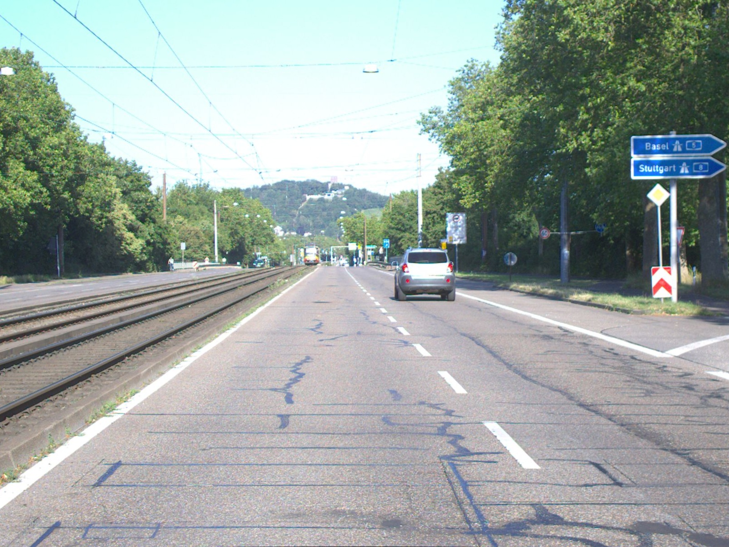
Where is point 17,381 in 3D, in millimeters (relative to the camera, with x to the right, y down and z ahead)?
(-4577, 1421, 20545)

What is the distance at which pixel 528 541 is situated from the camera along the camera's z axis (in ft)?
28.2

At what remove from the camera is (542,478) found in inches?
418

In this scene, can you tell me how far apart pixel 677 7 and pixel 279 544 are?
4854cm

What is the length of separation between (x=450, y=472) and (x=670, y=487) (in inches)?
63.2

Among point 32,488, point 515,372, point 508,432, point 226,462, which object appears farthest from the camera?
point 515,372

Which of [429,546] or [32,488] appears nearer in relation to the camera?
[429,546]

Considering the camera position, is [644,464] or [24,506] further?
[644,464]

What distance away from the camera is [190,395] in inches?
656

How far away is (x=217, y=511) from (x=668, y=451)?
4406 mm

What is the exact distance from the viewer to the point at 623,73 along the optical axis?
5140 cm

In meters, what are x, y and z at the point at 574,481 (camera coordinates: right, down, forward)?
(1.42, 1.40, 10.62)

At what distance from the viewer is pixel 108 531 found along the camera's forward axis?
345 inches

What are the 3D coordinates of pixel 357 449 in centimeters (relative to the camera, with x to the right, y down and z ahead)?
(-5, 136, 1215)

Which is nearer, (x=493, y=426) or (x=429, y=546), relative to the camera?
(x=429, y=546)

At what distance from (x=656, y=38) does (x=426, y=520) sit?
49.8m

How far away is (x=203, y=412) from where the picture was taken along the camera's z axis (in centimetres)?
1497

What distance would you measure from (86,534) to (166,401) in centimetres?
757

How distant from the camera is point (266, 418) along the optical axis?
568 inches

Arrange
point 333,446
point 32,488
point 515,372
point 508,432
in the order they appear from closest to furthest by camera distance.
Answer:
point 32,488, point 333,446, point 508,432, point 515,372

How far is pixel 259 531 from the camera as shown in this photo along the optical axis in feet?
28.4

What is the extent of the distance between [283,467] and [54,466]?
1.62m

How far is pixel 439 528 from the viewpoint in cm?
874
